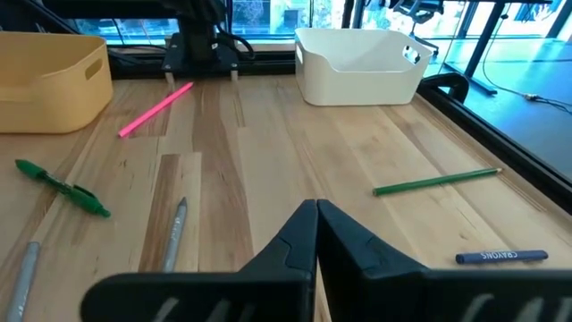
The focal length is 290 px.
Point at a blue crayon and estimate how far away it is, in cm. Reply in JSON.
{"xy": [483, 258], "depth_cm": 23.9}
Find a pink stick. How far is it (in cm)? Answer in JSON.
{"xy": [173, 97], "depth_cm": 42.7}
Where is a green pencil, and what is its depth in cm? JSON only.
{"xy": [448, 179], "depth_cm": 31.7}
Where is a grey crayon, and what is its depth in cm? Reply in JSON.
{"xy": [181, 208], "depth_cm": 26.2}
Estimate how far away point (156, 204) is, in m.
0.27
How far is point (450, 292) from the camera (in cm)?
3.5
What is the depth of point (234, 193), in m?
0.28
